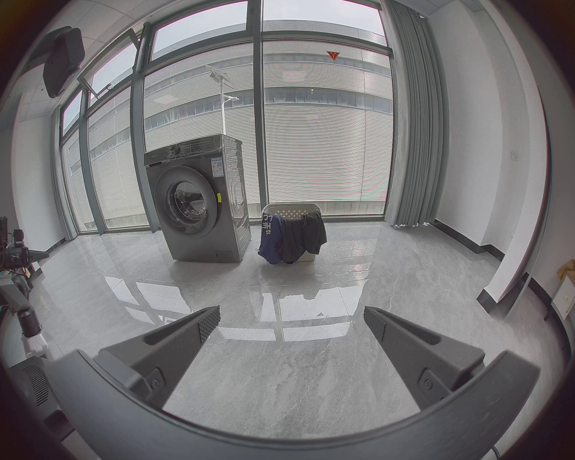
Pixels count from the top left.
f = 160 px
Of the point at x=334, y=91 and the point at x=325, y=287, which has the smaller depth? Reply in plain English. The nearer one is the point at x=325, y=287.
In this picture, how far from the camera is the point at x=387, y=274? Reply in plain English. 3.0 ft from the camera.
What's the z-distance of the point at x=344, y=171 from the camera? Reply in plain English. Roughly 5.2 ft from the viewpoint.
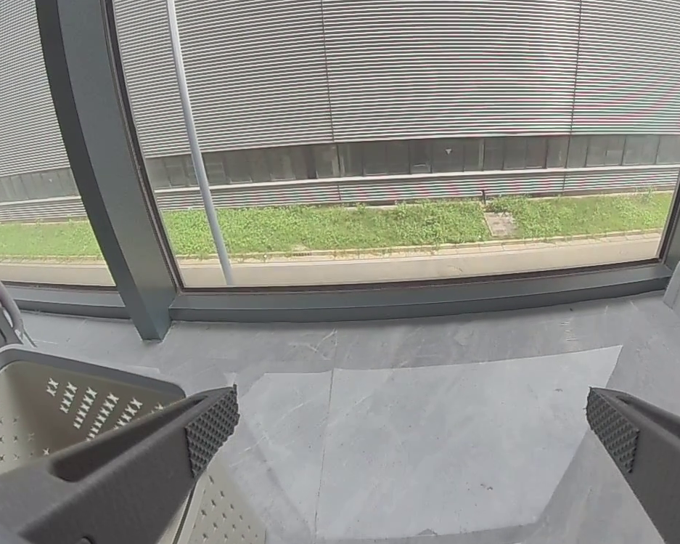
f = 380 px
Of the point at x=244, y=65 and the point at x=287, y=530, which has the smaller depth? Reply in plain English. The nearer one is the point at x=287, y=530.
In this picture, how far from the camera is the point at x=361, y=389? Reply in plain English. 2.7 ft from the camera.
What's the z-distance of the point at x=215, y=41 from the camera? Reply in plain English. Roughly 2.3 ft from the viewpoint.
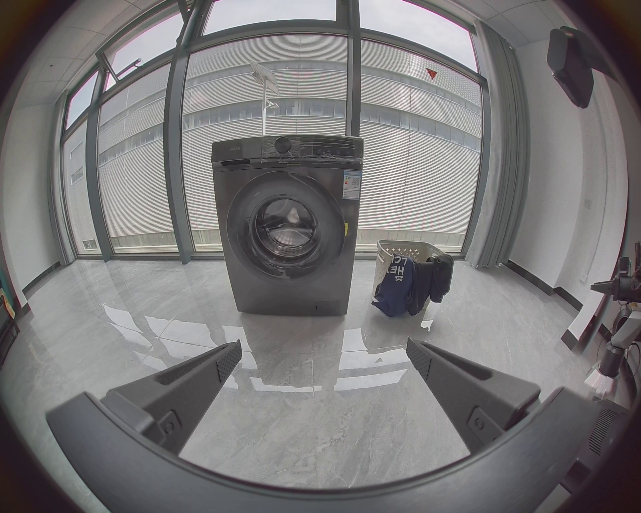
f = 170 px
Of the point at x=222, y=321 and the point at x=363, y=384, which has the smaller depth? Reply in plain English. The nearer one is the point at x=363, y=384.
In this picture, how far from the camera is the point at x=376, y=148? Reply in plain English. 4.1 ft from the camera.
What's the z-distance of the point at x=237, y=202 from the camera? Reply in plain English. Roughly 2.1 ft from the viewpoint.
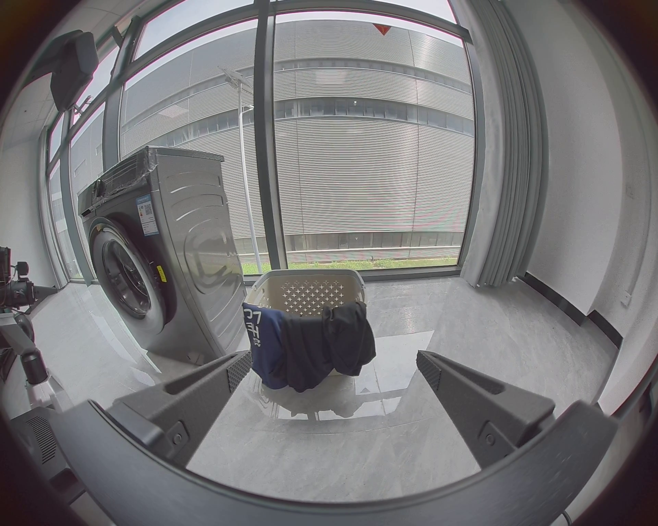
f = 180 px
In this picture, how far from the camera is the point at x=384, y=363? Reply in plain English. 2.2 ft from the camera.
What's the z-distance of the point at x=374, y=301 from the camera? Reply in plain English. Roughly 3.5 ft from the viewpoint.
